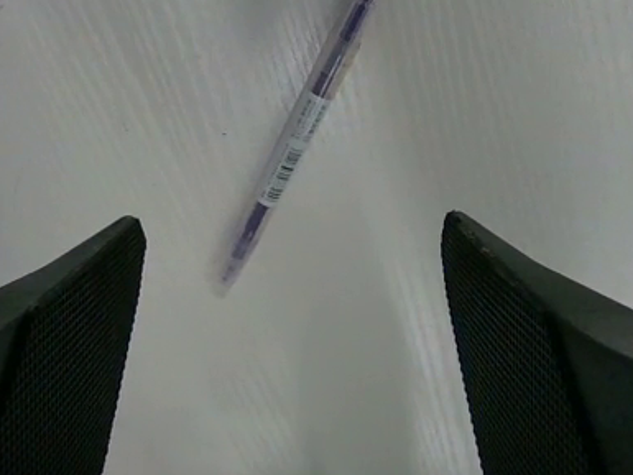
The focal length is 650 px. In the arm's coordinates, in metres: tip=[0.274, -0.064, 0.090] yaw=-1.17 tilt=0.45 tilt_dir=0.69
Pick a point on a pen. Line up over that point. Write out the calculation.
Pen: at (342, 43)
Going straight down, the gripper lands at: (323, 94)
Error right in the image ≈ 0.006 m
Error up in the image ≈ 0.019 m
Image right, in the arm's axes = (cos(yaw), sin(yaw)) = (cos(-1.17), sin(-1.17)) = (0.390, -0.921)
Image up, in the arm's axes = (-sin(yaw), cos(yaw)) = (0.921, 0.390)
Move = error right × image right + error up × image up = 0.006 × (0.390, -0.921) + 0.019 × (0.921, 0.390) = (0.020, 0.002) m
Target = tip + move = (0.274, -0.064) + (0.020, 0.002) = (0.294, -0.062) m
Distance to move = √(0.020² + 0.002²) = 0.02010 m
Lined up to begin with (within 0.02 m)? 0.02010 ≥ 0.02, so no
